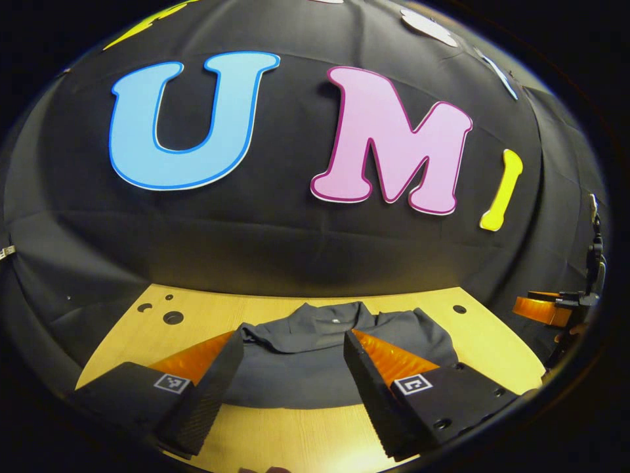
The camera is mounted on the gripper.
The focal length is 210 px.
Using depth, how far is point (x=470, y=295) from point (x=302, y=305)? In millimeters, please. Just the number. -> 697
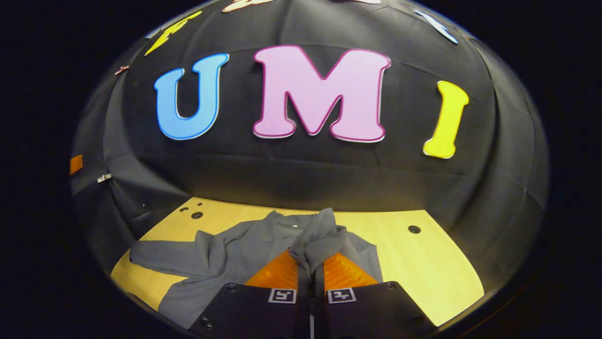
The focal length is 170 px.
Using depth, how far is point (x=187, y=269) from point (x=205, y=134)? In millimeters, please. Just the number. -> 437
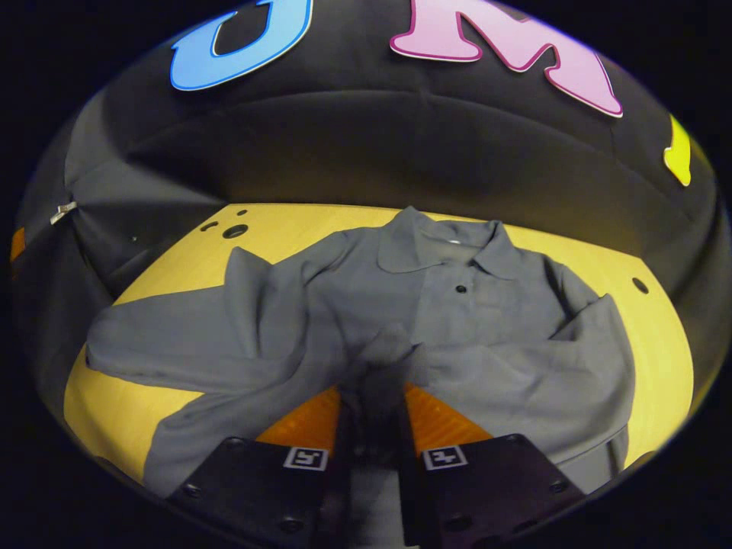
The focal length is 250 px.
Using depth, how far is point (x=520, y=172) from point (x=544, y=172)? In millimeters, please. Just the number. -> 47
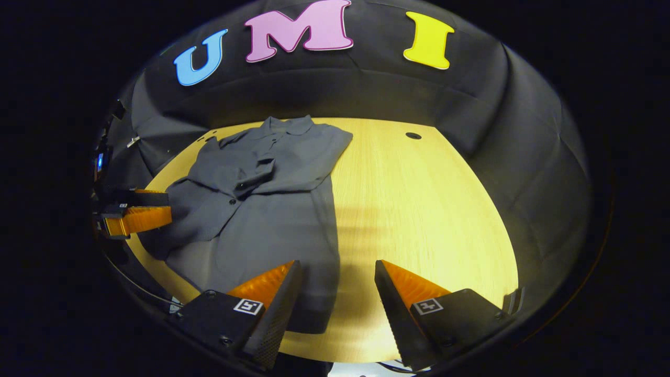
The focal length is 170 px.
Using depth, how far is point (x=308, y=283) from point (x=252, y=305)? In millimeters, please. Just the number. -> 136
